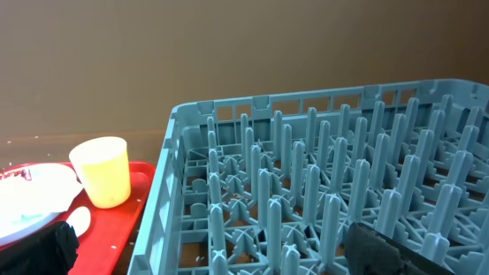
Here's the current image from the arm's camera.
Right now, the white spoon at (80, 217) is 34.3 centimetres from the gripper tips.
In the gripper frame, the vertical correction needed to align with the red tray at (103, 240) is 19.8 centimetres down.
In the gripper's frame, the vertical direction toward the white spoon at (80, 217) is down.
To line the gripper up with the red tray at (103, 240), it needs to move 13.2 centimetres to the left.
